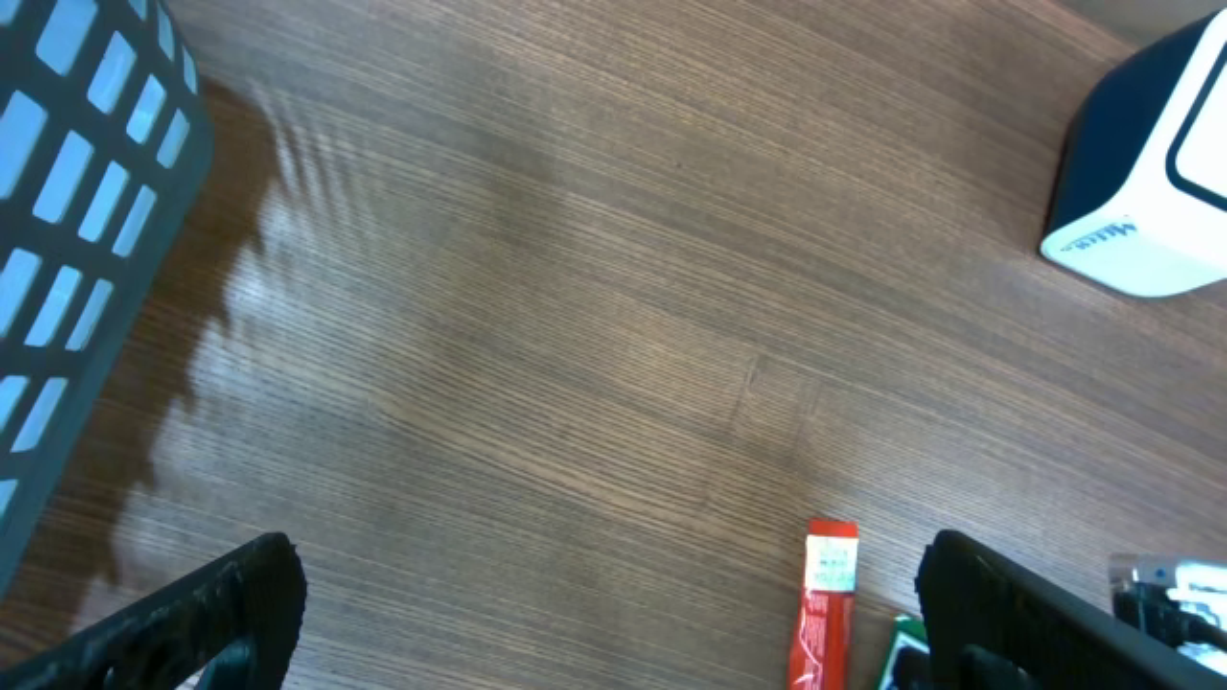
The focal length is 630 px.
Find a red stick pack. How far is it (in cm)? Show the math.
Position in the image: (829, 585)
Edge pixels: (799, 604), (851, 608)
Span in the image = √((851 − 799)² + (608 − 604)²) = 52 px
Actual span ≈ 2.6 cm
Distance from the camera = focal length × actual span / span in the image = 630 × 2.6 / 52 = 31.5 cm
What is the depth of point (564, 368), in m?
0.30
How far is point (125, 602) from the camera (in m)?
0.26
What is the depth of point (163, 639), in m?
0.07
